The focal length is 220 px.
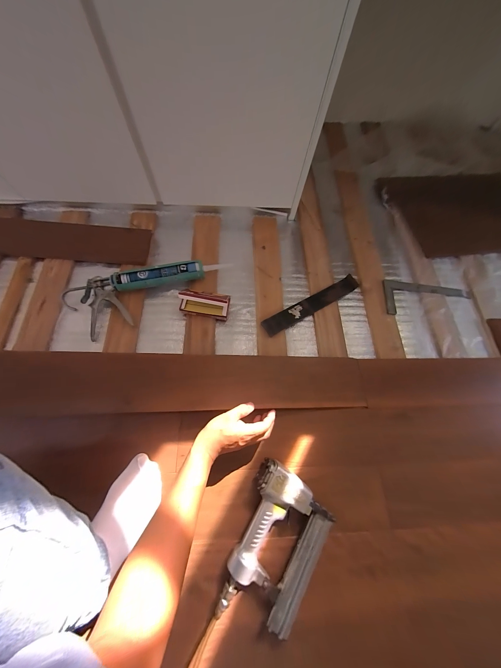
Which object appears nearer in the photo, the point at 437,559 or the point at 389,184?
the point at 437,559

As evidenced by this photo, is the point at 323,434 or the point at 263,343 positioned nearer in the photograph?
the point at 323,434

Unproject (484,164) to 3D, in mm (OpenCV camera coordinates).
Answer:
(943, -683, 879)

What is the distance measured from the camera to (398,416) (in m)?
0.53

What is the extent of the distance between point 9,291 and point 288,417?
0.81 meters

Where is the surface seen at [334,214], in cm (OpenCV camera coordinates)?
(30.5, -43.4, 79.2)

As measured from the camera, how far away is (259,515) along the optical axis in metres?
0.42

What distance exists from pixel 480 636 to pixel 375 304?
706 mm

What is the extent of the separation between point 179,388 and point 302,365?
0.30 metres

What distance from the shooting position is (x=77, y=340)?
570mm

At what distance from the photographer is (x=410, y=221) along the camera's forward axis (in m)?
0.76

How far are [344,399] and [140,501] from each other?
0.49 metres

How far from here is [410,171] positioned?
85.0cm

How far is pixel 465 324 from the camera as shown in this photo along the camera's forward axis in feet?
2.14

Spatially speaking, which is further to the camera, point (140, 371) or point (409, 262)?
point (409, 262)

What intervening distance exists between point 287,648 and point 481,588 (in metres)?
0.40

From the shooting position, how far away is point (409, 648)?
392mm

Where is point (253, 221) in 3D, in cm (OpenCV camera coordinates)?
(0.9, -37.5, 72.8)

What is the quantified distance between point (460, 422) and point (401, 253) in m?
0.53

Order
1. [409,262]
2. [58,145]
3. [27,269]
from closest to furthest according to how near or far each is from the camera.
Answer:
[58,145], [27,269], [409,262]

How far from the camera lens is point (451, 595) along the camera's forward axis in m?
0.43

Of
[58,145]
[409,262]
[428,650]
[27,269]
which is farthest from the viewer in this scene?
[409,262]

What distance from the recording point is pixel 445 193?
769 millimetres
